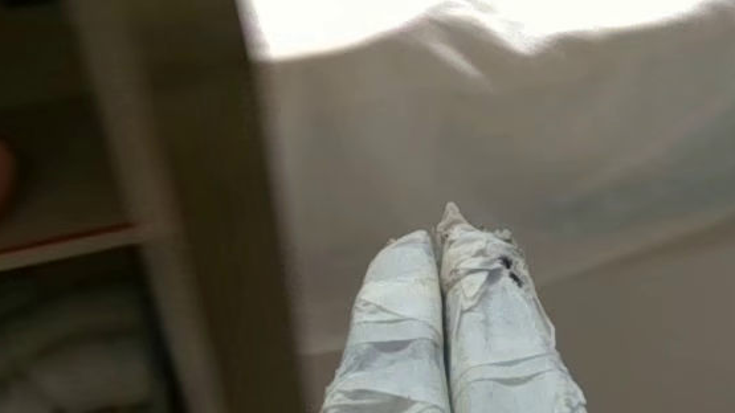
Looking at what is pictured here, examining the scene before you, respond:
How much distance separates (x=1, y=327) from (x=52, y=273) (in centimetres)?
9.2

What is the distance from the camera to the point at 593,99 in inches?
28.47

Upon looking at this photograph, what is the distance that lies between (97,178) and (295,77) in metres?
0.23

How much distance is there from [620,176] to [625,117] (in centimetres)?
5.6

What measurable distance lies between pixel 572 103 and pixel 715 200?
0.19 meters

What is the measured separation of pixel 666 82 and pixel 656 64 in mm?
22

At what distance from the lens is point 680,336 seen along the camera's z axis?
83.3 cm

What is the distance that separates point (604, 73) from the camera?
715 millimetres

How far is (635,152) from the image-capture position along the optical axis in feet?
2.49

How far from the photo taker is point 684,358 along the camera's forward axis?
85.5 centimetres

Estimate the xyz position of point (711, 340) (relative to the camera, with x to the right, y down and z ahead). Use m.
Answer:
(0.349, 0.138, 0.851)

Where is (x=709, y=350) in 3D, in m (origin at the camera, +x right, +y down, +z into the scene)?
(0.349, 0.148, 0.858)

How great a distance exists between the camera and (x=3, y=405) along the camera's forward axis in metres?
0.83

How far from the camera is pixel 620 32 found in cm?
70.9

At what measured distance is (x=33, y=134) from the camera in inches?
33.38

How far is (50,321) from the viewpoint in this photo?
935 millimetres

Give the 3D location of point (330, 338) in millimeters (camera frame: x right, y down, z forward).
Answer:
(-31, 112, 709)

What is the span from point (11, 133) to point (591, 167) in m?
0.56
